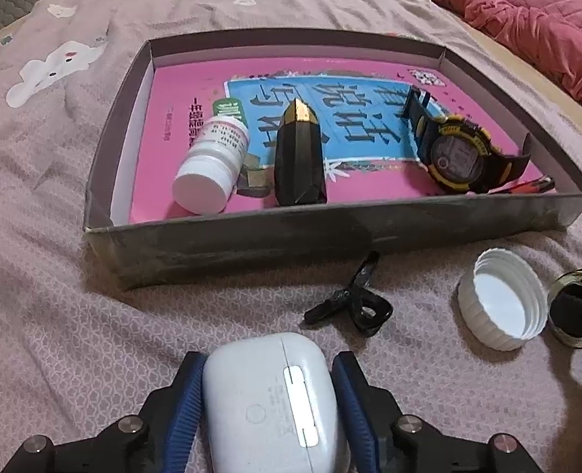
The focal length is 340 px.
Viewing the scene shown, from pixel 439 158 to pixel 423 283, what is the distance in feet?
0.236

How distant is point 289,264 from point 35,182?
170 millimetres

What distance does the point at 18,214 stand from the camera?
14.6 centimetres

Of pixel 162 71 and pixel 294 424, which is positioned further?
pixel 162 71

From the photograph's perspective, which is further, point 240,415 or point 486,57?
point 486,57

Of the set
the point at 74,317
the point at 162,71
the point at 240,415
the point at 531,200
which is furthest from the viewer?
the point at 162,71

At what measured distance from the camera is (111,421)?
0.094 meters

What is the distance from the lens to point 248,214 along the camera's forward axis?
0.369 feet

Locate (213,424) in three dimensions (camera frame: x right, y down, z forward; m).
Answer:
(-0.025, 0.060, 0.093)

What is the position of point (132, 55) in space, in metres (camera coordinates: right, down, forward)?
(-0.157, -0.192, 0.279)

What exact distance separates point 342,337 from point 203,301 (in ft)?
0.193

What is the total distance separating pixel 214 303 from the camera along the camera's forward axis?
0.426 ft

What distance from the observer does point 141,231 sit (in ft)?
0.352

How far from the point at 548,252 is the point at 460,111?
0.481 ft

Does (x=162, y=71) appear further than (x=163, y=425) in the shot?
Yes

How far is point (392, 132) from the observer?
0.210m

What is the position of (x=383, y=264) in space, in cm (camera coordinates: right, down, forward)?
(4.3, 1.2, 15.3)

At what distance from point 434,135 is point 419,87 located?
0.143 metres

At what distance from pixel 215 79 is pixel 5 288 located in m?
0.209

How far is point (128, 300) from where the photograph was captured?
125 mm

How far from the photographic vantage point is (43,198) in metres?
0.155

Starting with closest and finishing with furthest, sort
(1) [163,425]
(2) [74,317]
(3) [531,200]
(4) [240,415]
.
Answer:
(1) [163,425], (4) [240,415], (2) [74,317], (3) [531,200]

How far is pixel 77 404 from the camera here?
3.74 inches
